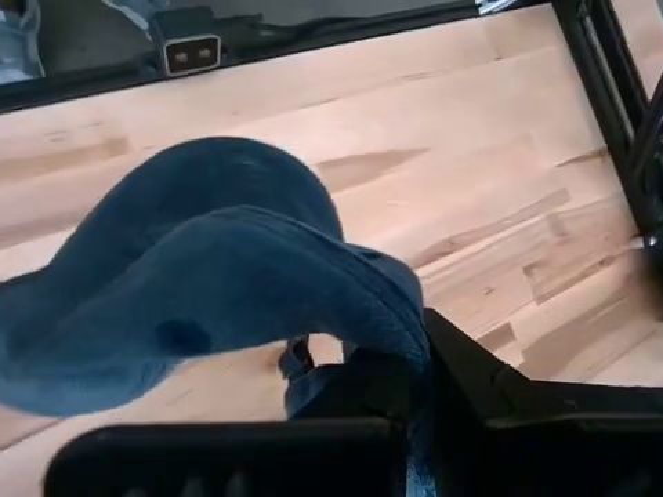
Q: In this picture, how far from the camera is the table located at (x=503, y=180)? (Unit: cm) Round it.
A: 47 centimetres
Q: For this image, determine the depth of the point at (x=105, y=84). (Unit: cm) Round it.
A: 37 centimetres
Q: From where the camera sits, does the point at (x=294, y=424) lie nearer than the point at (x=347, y=220)? True or false?
A: True
